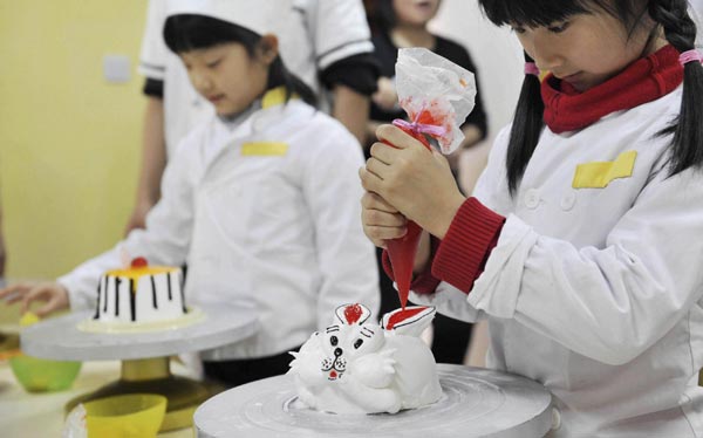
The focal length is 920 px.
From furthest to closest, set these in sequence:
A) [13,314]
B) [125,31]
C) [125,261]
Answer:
[125,31] → [13,314] → [125,261]

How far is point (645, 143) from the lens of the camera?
0.85 metres

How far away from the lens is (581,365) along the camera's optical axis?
905 millimetres

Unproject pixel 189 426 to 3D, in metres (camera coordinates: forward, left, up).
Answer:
(1.18, 0.21, -0.27)

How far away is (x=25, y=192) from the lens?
124 inches

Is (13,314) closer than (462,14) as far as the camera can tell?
Yes

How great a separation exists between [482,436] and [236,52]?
1.02 meters

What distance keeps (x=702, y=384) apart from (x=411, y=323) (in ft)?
1.18

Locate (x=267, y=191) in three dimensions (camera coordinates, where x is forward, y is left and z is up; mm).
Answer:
(1543, 141, 46)

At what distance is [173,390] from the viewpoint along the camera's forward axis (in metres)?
1.33

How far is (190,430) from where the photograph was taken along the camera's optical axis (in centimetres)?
116

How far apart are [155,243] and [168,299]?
1.10ft

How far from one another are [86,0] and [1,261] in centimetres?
102

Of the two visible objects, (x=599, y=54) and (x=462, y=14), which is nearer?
(x=599, y=54)

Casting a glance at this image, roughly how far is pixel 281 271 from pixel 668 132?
2.67ft

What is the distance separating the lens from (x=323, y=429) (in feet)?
2.54

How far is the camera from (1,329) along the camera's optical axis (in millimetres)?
1931

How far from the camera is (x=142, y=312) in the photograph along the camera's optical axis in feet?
4.60

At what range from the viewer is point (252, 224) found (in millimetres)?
1545

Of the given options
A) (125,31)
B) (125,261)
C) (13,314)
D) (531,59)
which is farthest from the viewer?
(125,31)

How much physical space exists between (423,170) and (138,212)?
1497 mm

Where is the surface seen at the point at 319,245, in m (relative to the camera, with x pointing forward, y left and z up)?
(1.54, 0.05, -0.04)

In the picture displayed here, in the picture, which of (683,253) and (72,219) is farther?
(72,219)
